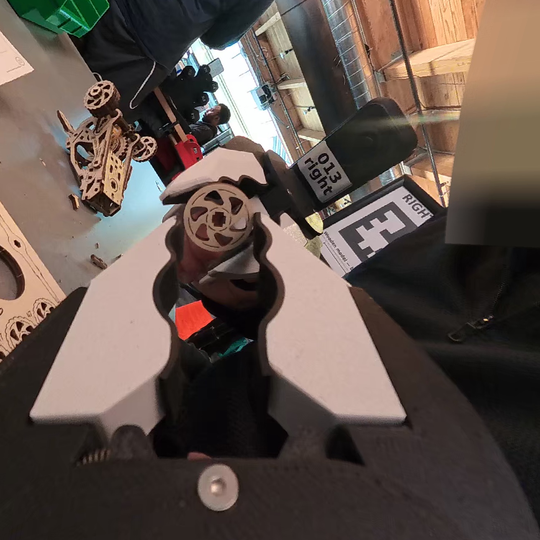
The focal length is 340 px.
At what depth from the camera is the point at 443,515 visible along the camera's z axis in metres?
0.056

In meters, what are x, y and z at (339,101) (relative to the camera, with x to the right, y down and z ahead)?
(0.811, -2.099, 4.270)

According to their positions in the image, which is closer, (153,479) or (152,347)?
(153,479)

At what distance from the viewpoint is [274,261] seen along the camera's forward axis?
10.5 centimetres

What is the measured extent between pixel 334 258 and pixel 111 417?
81.8cm

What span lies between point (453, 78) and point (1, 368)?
4.545 meters

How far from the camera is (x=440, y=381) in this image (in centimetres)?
7.6

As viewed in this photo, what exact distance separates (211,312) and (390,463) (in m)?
0.281

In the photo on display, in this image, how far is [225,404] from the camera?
0.858 ft

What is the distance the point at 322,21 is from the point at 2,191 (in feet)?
15.249

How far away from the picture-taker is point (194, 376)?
0.307 meters

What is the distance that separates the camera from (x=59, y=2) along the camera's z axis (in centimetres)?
36.1

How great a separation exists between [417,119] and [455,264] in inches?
174.27

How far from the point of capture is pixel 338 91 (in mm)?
4211

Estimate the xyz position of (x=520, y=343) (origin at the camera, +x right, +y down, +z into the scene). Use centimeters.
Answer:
(15.1, 4.5, 24.0)

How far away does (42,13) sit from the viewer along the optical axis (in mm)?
362

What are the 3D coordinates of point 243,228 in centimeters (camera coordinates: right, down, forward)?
(-1.4, -1.9, 15.3)

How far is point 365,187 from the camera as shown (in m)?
4.847

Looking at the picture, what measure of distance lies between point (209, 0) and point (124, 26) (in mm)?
314
